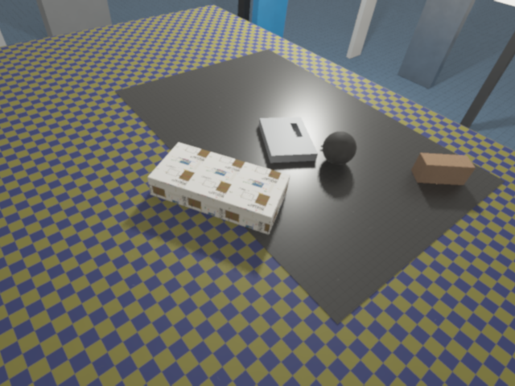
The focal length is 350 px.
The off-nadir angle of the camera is 45°.
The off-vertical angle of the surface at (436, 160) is 90°.
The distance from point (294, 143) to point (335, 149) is 0.08 meters.
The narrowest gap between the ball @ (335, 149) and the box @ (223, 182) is 0.10 meters.
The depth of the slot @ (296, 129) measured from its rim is 0.01 meters.
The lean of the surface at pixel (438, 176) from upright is 0°.
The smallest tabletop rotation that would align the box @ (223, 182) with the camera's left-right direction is 19°.
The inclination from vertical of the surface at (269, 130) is 90°.
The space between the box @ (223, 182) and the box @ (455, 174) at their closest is 0.23 meters.
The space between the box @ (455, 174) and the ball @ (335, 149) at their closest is 0.10 meters.
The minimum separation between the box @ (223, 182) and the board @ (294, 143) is 0.06 meters.
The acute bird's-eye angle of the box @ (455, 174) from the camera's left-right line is 1°.
